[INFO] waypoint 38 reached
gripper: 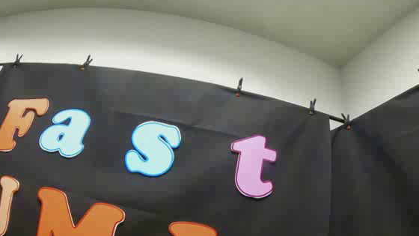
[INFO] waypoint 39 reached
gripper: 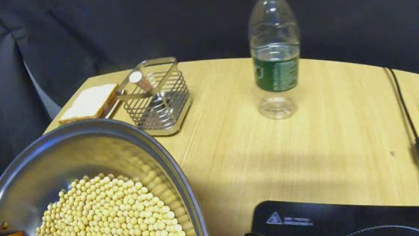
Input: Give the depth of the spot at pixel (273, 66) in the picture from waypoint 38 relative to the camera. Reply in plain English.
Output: From the lens, the spot at pixel (273, 66) in the picture from waypoint 38 is about 222cm away.
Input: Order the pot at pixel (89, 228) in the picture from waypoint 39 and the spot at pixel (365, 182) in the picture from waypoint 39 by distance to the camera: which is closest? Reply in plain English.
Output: The nearer to the camera, of the pot at pixel (89, 228) in the picture from waypoint 39 and the spot at pixel (365, 182) in the picture from waypoint 39, is the pot at pixel (89, 228) in the picture from waypoint 39.
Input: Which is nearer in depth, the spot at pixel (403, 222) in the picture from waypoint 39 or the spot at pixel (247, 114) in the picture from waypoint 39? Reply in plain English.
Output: The spot at pixel (403, 222) in the picture from waypoint 39 and the spot at pixel (247, 114) in the picture from waypoint 39 differ in depth, and the closer of them is the spot at pixel (403, 222) in the picture from waypoint 39.
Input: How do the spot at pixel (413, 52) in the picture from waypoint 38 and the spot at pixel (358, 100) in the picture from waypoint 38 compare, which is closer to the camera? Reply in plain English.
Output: Of the two, the spot at pixel (413, 52) in the picture from waypoint 38 and the spot at pixel (358, 100) in the picture from waypoint 38, the one nearest the camera is the spot at pixel (413, 52) in the picture from waypoint 38.
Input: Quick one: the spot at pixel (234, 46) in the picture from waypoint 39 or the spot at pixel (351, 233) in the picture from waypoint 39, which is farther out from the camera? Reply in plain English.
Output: Of the spot at pixel (351, 233) in the picture from waypoint 39 and the spot at pixel (234, 46) in the picture from waypoint 39, the one with the larger depth is the spot at pixel (234, 46) in the picture from waypoint 39.
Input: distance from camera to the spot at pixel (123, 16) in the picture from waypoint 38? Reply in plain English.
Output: The depth at the spot at pixel (123, 16) in the picture from waypoint 38 is 210cm.
